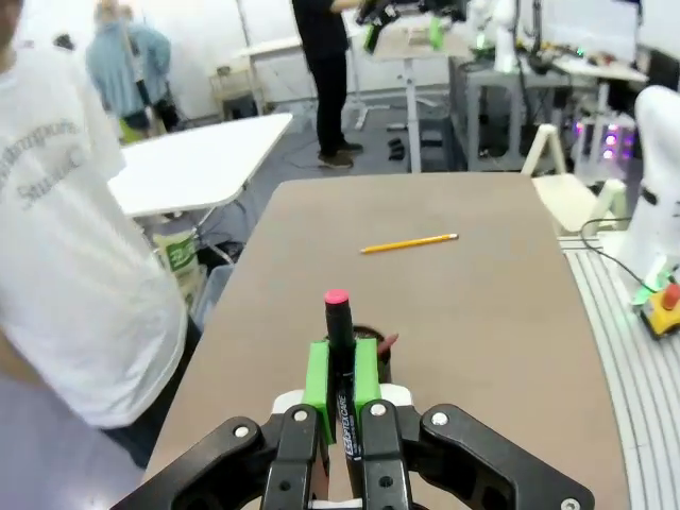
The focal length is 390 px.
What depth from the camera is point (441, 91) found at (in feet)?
12.277

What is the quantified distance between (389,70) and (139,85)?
285.5 centimetres

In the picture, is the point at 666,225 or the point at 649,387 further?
the point at 666,225

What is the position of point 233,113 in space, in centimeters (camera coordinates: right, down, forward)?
(-110.7, -152.8, 358.0)

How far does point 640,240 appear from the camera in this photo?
0.633 m

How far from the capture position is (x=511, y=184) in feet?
2.590

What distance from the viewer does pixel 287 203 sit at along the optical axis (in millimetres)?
853

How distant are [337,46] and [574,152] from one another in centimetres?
172.5

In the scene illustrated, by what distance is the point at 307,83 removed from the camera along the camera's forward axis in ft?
12.373

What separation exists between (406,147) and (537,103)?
3.660ft

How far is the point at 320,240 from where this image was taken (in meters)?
0.733

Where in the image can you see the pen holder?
(380, 346)

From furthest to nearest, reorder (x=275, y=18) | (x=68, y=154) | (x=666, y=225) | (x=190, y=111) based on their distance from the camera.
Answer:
(x=190, y=111)
(x=275, y=18)
(x=666, y=225)
(x=68, y=154)

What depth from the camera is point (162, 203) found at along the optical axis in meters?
0.975

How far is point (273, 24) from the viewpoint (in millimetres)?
3475

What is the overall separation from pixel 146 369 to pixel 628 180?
306.4 centimetres

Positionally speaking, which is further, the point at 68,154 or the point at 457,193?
the point at 457,193

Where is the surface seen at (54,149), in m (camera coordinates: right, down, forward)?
(-0.401, -0.161, 0.413)
